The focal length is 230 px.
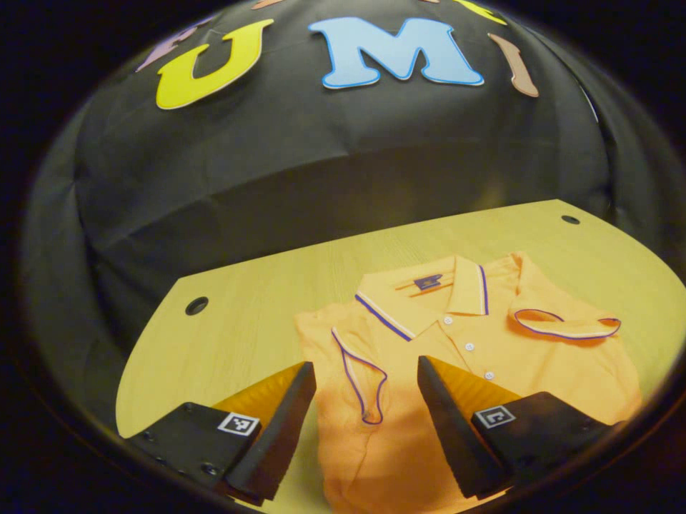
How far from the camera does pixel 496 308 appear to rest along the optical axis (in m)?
0.22

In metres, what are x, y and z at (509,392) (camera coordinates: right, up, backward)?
(0.080, -0.076, -0.070)

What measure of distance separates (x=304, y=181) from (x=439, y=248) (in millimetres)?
310

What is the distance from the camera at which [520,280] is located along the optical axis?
0.24 m

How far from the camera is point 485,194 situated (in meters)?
0.48

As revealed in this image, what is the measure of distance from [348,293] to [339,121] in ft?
1.24

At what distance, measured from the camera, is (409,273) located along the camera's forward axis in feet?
1.03

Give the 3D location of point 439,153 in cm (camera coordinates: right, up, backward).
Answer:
(20.6, 26.1, -42.4)

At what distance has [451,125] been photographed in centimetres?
38.6

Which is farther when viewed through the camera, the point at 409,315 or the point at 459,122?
the point at 459,122

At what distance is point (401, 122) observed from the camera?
1.273 feet

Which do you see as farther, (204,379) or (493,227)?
(493,227)

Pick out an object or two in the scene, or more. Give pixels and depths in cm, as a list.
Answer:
- small white buttons (449, 322): 22.4 cm

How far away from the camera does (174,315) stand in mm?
351

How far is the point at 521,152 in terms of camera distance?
40.6 centimetres

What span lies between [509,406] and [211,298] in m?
0.46

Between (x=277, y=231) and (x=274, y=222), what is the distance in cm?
2.6

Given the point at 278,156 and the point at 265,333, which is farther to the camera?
the point at 278,156
